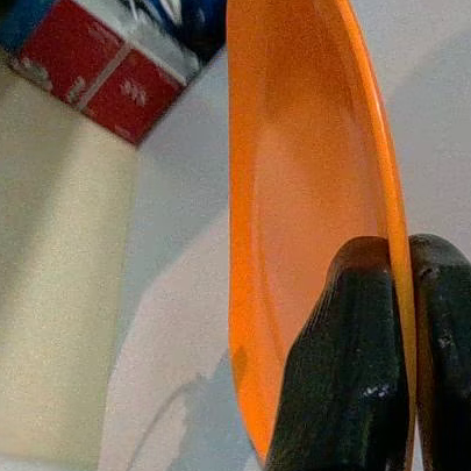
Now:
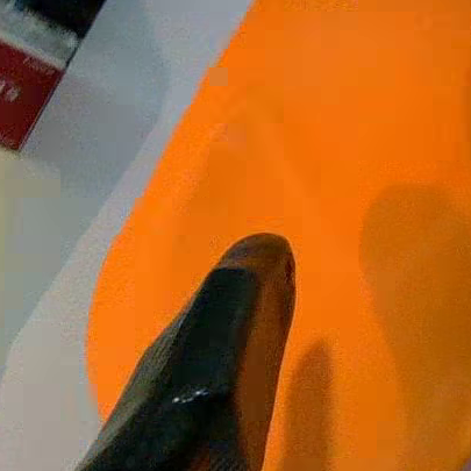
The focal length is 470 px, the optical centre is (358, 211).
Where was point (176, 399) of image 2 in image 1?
on the gripper
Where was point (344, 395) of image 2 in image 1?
hidden
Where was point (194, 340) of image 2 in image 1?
on the gripper
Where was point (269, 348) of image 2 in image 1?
on the gripper
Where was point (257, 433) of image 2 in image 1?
on the gripper
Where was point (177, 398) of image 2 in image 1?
on the gripper
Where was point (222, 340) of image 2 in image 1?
on the gripper
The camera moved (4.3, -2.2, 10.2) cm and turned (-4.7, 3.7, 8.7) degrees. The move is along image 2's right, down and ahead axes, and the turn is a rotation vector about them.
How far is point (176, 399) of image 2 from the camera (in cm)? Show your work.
In image 1: it moves with the camera, so can't triangulate
Estimated depth ~ 5.9 cm
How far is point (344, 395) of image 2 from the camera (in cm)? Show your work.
In image 1: hidden, so can't triangulate
Estimated depth ~ 11.6 cm
